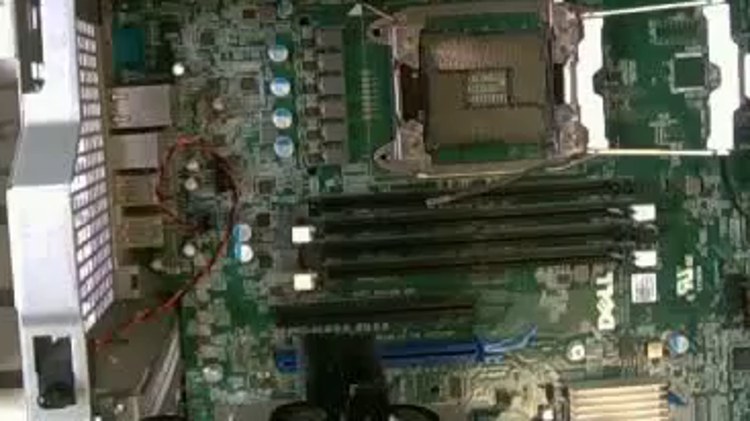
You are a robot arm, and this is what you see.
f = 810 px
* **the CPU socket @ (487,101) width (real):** 0.079 m.
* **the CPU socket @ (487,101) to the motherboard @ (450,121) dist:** 0.019 m.
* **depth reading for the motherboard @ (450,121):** 0.359 m.
